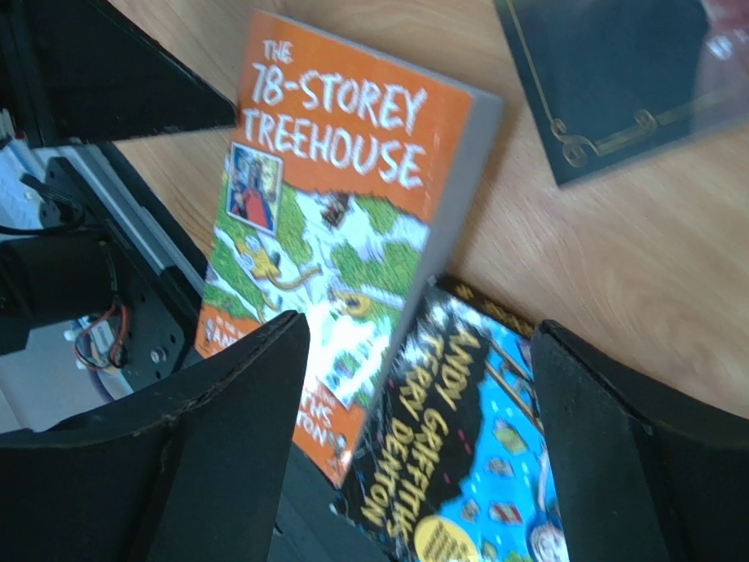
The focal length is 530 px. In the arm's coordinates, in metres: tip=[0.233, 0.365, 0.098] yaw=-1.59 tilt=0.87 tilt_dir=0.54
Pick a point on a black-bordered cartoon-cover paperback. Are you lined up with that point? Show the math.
Black-bordered cartoon-cover paperback: pixel (456, 464)
Where the gripper would land if lowered straight down: (527, 277)
Gap right in the image ≈ -0.022 m
Gap up in the image ≈ -0.081 m
Image right, in the arm's axes = (cos(yaw), sin(yaw)) = (cos(-1.59), sin(-1.59)) = (-0.019, -1.000)
Image up, in the arm's axes = (-sin(yaw), cos(yaw)) = (1.000, -0.019)
Move = gap right × image right + gap up × image up = -0.022 × (-0.019, -1.000) + (-0.081) × (1.000, -0.019) = (-0.081, 0.024) m
Goal = tip + move = (0.233, 0.365) + (-0.081, 0.024) = (0.152, 0.389) m
Length of the move = √((-0.081)² + 0.024²) = 0.084 m
Lined up (within 0.02 m)? 0.084 ≥ 0.02, so no
